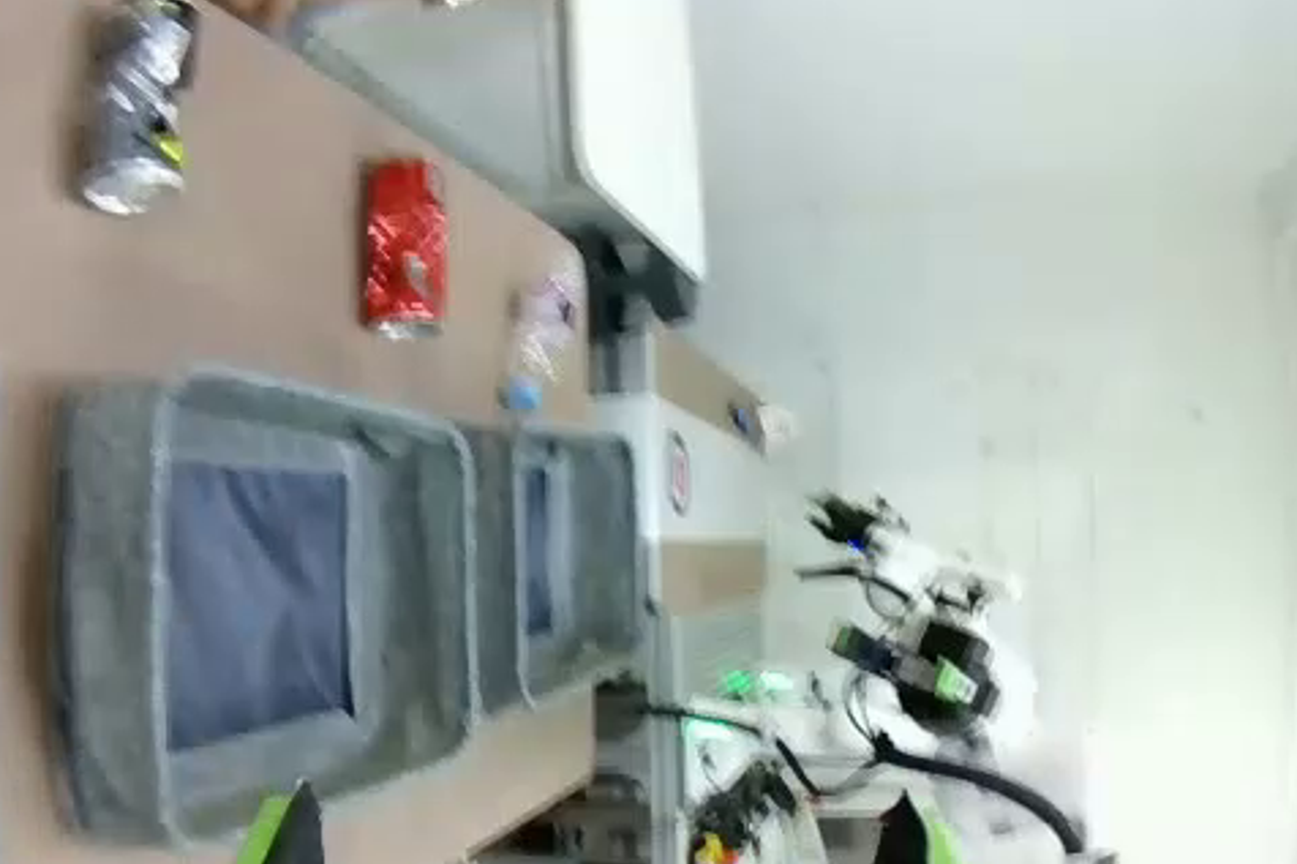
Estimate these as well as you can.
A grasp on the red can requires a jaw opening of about 56 mm.
